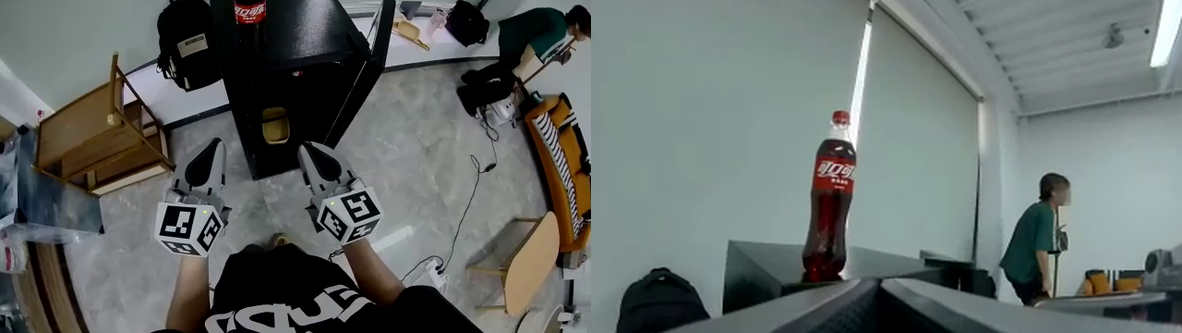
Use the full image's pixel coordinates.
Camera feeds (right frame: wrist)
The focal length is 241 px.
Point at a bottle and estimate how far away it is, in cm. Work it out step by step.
Pixel: (832, 198)
Edges: (809, 194), (851, 198)
Apparent size = √((851 − 809)² + (198 − 194)²) = 42 px
Actual size ≈ 5.9 cm
Distance = focal length × actual size ÷ apparent size = 241 × 5.9 ÷ 42 = 33.9 cm
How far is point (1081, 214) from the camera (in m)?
2.586
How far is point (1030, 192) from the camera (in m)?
3.070
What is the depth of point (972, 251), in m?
2.334
